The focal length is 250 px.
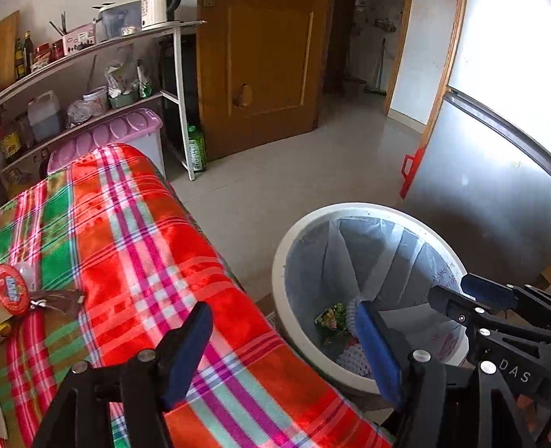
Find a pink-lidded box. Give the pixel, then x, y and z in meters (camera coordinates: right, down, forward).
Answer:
(123, 134), at (-0.613, -0.371, 0.830)

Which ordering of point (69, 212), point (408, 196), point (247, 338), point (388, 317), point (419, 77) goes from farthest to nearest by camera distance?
point (419, 77) → point (408, 196) → point (388, 317) → point (69, 212) → point (247, 338)

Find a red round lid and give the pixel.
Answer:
(9, 289)

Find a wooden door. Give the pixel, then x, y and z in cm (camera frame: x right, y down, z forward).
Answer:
[262,41], at (-7.2, -89.4, 98.4)

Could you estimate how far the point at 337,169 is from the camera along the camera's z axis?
51.06 inches

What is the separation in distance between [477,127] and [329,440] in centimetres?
65.1

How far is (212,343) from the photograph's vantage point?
14.1cm

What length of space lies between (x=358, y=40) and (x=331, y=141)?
2.005m

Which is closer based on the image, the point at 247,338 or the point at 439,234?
the point at 247,338

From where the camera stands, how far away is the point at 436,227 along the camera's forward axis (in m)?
0.620

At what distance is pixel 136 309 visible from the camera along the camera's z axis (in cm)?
15.1

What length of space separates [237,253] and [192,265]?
26.83 inches

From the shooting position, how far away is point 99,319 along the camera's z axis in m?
0.140

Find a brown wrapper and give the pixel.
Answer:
[58,299]

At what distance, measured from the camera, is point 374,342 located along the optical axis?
8.3 centimetres

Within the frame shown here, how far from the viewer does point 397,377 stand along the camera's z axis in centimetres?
6.0

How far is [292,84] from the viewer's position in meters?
1.269

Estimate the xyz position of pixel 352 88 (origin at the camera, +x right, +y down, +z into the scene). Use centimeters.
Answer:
(94.0, -170.4, 268.3)

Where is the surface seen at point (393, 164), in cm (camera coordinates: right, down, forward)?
(73.7, -38.3, 142.4)

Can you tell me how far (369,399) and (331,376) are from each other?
49 mm

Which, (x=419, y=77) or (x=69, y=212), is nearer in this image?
(x=69, y=212)
